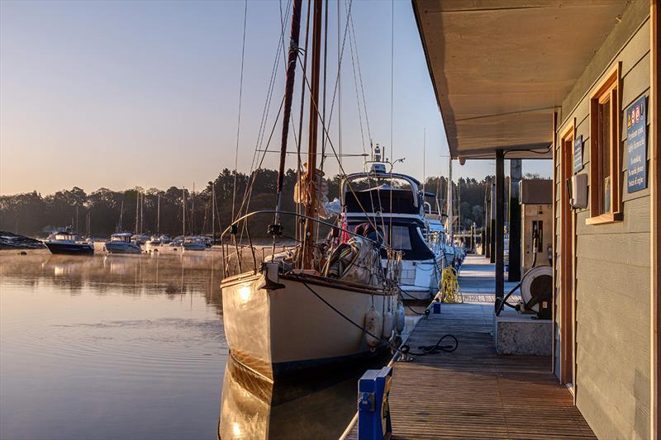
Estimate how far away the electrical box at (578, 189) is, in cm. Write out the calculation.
Endpoints: (576, 173), (578, 209)
Physical size ≈ 30.1 cm
Apparent size = √((578 - 576)² + (209 - 173)²) = 36 px
Focal length ≈ 740 px
Depth = focal length × physical size / apparent size = 740 × 30.1 / 36 = 618.7 cm
